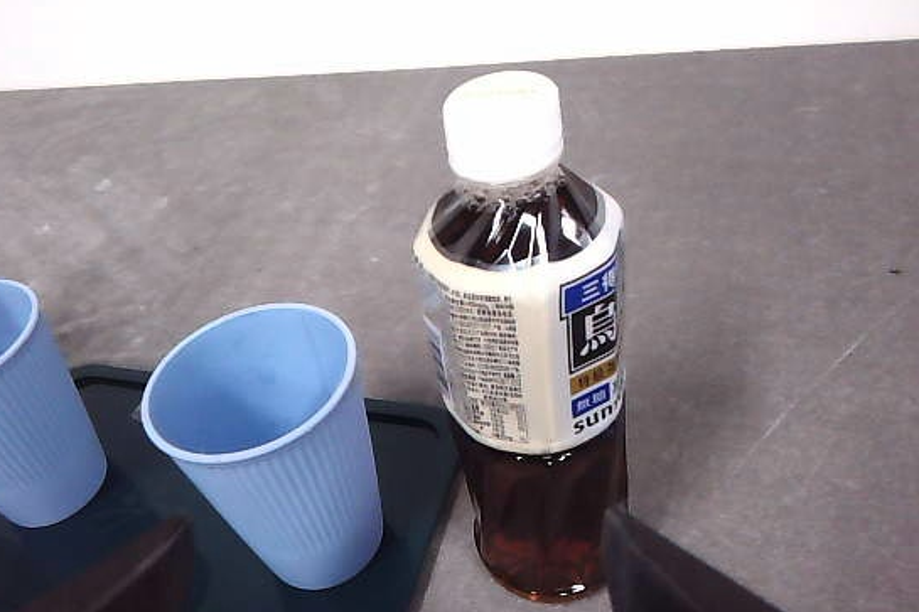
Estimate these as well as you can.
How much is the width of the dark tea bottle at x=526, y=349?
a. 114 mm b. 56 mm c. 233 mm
b.
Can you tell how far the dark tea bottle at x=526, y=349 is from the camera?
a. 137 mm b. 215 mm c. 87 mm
b.
